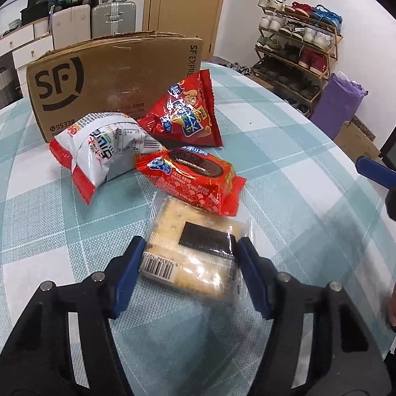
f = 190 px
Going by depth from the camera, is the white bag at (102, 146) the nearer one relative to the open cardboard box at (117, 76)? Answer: yes
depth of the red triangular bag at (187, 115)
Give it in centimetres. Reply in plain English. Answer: In this image, the depth of the red triangular bag at (187, 115) is roughly 18.4 cm.
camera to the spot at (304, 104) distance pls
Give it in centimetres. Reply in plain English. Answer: The camera is separated from the spot at (304, 104) by 137.2 cm.
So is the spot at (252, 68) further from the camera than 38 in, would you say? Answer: yes
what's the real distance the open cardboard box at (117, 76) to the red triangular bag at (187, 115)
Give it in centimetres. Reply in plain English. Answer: Straight-line distance, the open cardboard box at (117, 76) to the red triangular bag at (187, 115): 10.3 cm.
